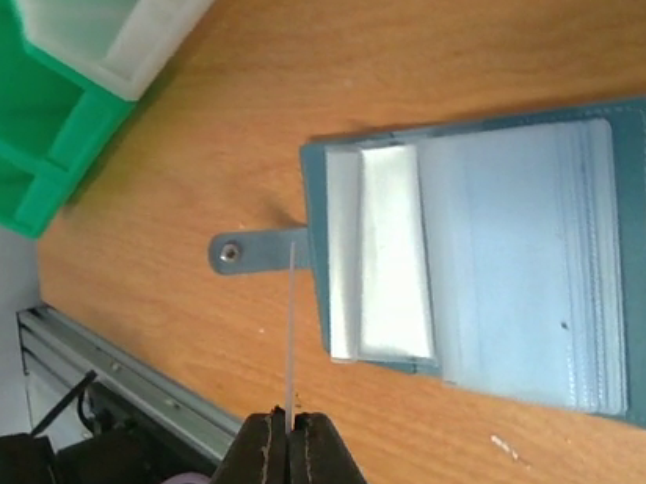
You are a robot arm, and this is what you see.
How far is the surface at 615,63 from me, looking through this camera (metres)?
0.193 m.
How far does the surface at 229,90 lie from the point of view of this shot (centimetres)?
33.8 cm.
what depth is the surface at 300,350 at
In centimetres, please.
33.3 cm.
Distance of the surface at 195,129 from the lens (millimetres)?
370 mm.
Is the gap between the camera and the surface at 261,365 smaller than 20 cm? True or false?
False.
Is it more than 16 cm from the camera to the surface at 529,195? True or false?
True.
